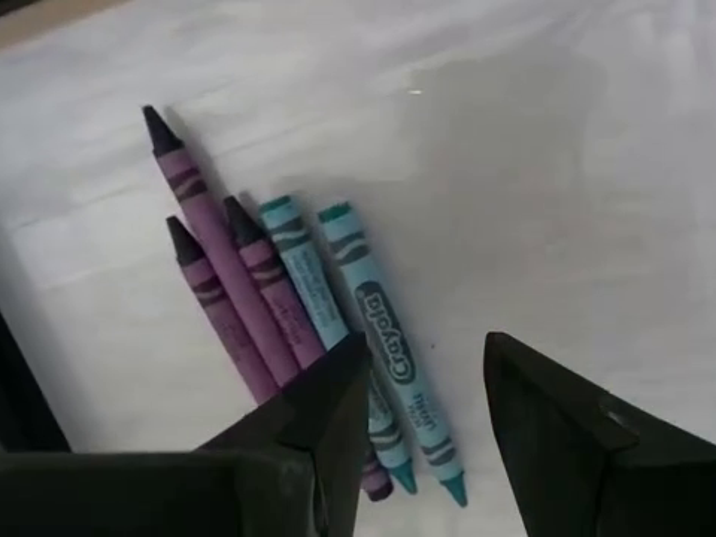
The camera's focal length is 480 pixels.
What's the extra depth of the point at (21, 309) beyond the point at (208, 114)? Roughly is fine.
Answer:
About 3 centimeters
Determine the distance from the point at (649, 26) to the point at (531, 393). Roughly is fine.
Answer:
About 8 centimeters
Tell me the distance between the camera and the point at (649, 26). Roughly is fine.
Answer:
About 10 centimeters
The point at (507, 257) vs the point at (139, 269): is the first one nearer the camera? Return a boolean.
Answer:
True
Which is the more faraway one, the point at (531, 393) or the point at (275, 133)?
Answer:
The point at (275, 133)
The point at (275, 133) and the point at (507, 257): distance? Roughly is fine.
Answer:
About 7 centimeters
